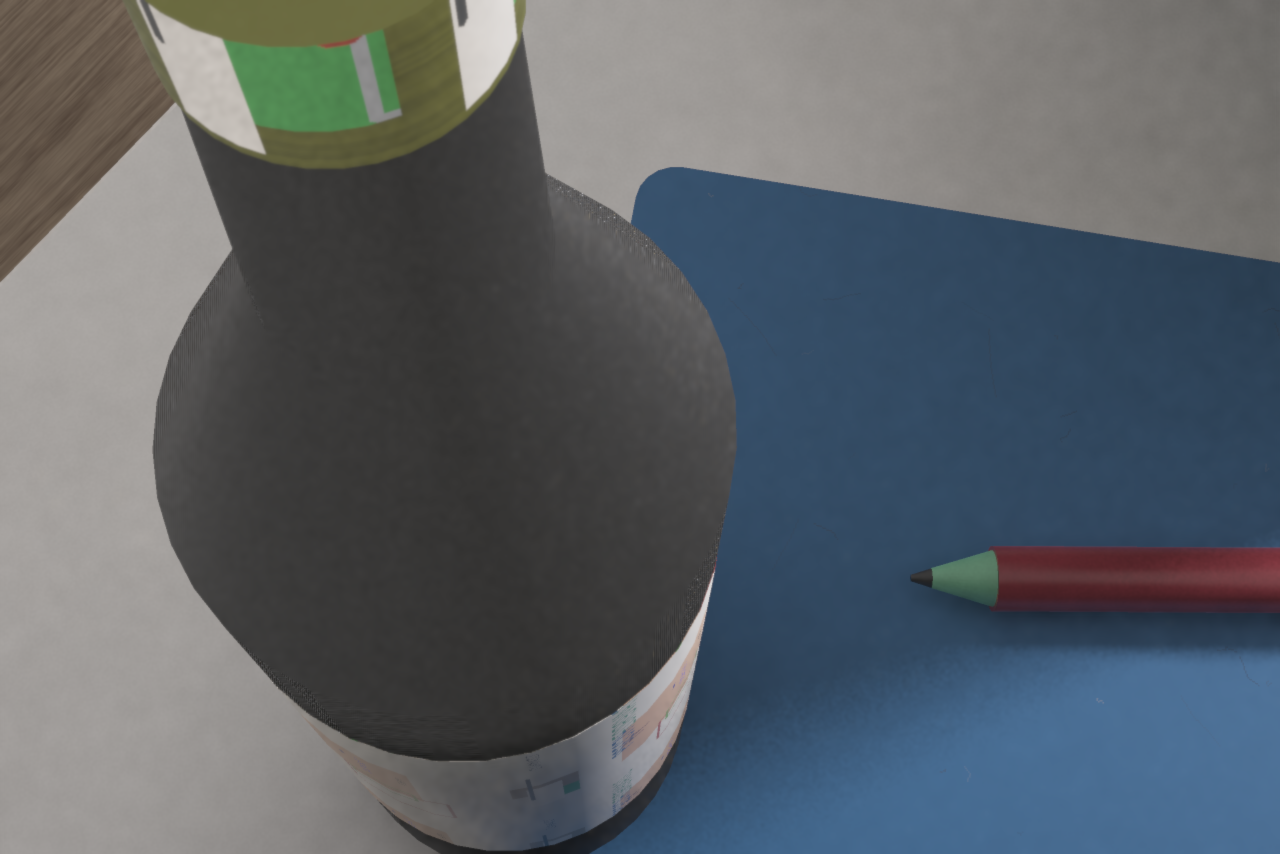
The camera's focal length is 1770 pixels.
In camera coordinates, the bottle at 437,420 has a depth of 18.0cm.
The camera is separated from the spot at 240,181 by 14.2cm.
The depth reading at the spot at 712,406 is 22.4cm.
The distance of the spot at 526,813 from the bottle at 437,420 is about 14.5cm.
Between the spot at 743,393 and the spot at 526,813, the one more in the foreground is the spot at 526,813.
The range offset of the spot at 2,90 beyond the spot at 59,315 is 74.9cm.
